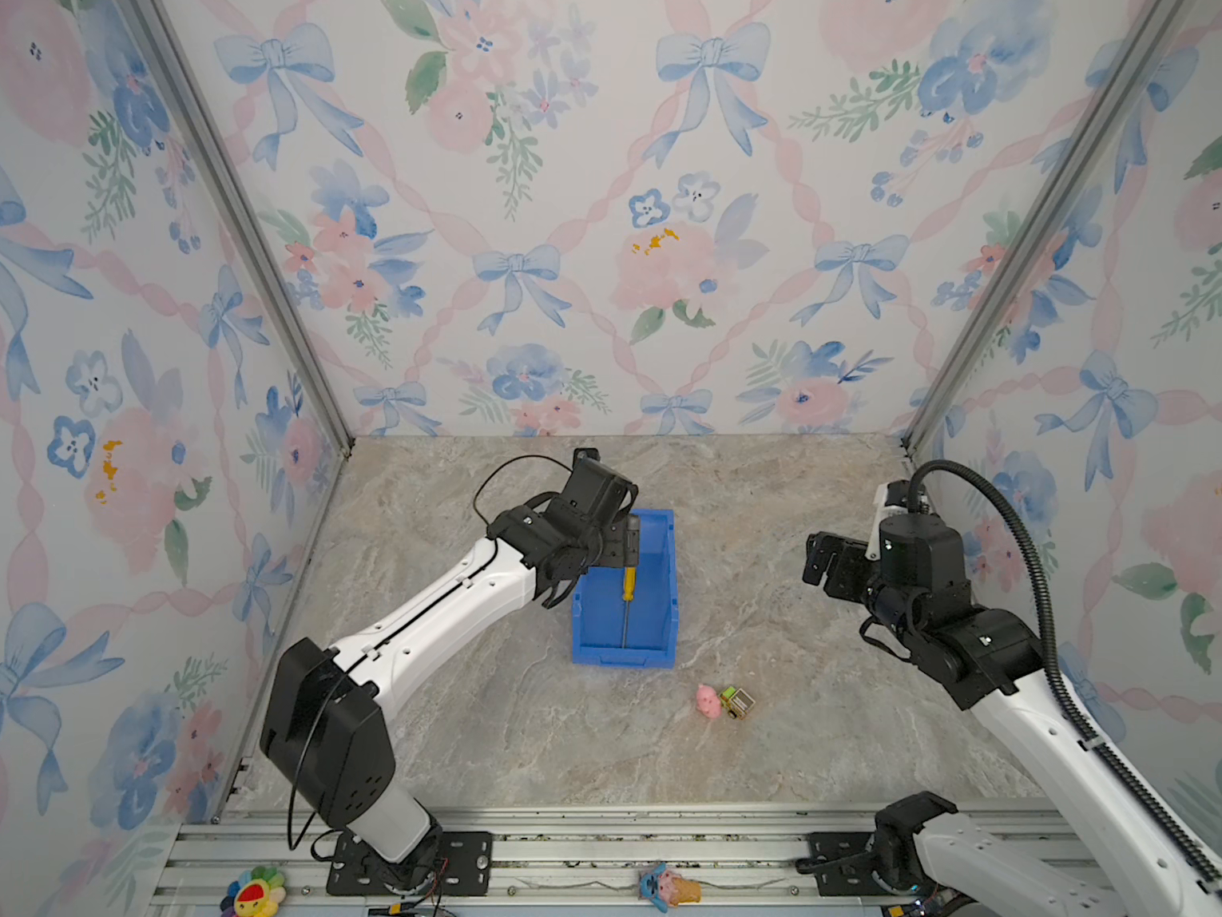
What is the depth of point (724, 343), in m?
1.089
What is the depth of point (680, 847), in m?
0.774
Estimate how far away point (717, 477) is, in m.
1.167
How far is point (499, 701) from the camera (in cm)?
89.1
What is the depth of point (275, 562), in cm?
102.2
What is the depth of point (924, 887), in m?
0.734
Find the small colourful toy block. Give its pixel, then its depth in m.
(736, 703), 0.852 m
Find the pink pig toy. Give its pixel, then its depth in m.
(707, 700), 0.861 m
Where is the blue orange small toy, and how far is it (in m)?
(668, 887), 0.713 m
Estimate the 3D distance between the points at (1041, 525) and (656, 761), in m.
0.685
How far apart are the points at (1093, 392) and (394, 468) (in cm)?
114.7
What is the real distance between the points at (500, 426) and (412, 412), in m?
0.178
